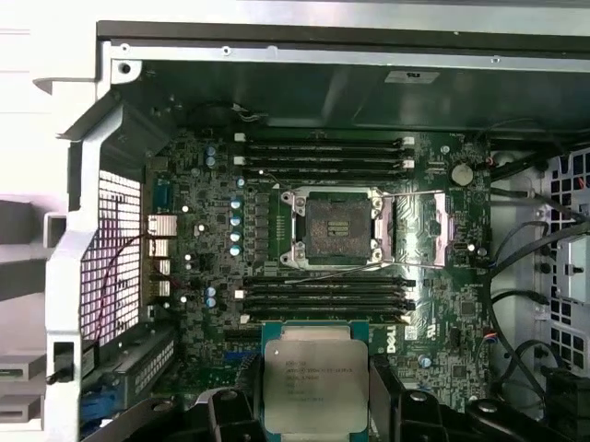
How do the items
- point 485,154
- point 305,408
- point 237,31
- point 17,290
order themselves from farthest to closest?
1. point 485,154
2. point 17,290
3. point 237,31
4. point 305,408

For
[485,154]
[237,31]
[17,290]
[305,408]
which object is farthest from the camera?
[485,154]

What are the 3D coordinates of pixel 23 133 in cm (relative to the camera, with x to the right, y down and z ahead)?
(-25.6, -8.8, 34.2)

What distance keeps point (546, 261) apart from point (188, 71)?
0.357 metres

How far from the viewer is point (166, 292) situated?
0.311 m

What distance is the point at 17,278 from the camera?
11.97 inches

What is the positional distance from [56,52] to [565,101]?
30.7cm

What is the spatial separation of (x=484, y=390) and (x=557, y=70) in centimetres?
27.9

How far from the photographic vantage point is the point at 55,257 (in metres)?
0.176

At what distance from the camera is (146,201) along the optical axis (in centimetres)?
29.8

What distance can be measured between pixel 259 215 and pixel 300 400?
7.76 inches

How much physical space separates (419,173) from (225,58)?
21.9 centimetres

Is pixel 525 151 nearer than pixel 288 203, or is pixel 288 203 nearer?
pixel 288 203

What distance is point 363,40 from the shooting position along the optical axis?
0.598 ft

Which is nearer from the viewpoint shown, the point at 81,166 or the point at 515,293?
the point at 81,166

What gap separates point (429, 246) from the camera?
33.5cm

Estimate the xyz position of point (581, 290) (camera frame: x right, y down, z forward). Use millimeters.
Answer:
(204, 46, 257)

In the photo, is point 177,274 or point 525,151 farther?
point 525,151

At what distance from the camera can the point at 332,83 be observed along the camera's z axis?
232 millimetres

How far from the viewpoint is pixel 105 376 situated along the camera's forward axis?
0.708 ft

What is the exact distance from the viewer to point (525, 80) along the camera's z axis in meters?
0.205

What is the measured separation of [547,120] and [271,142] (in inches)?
9.03

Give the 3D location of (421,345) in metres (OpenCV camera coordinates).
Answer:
(0.117, 0.110, 0.333)
